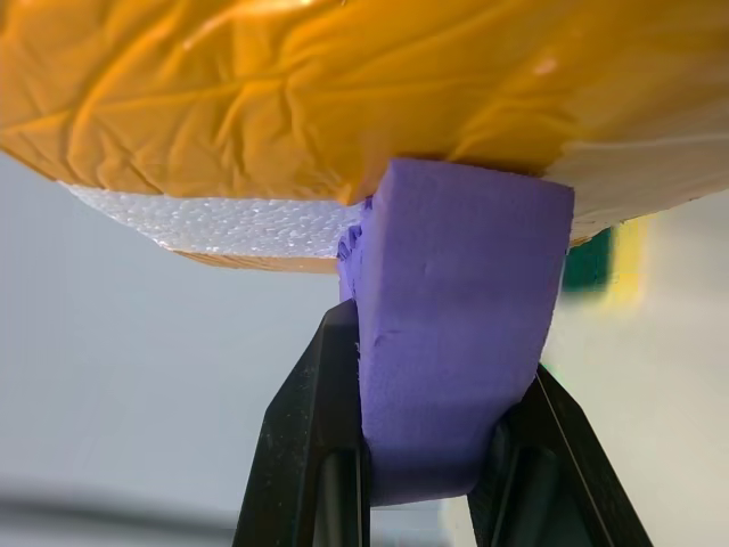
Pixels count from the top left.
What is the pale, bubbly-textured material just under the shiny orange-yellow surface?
White foam-like padding
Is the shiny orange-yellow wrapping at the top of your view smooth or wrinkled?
The orange-yellow wrapping is wrinkled.
Quick check: how far is the purple foam handle at <456, 343> from the surface at <507, 426>, in cm?
1.6 cm
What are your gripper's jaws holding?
A purple foam-like block
Compute the norm of the vector from the surface at <344, 458> to the surface at <638, 295>. I need it in cm.
38.5 cm
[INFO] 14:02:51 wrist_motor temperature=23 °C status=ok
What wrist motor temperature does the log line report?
23 °C
How far away from the viewer does the purple foam handle at <456, 343> sit, in cm?
5.9 cm
How far off is the surface at <556, 51> from whoever took this picture, in cm?
4.1 cm
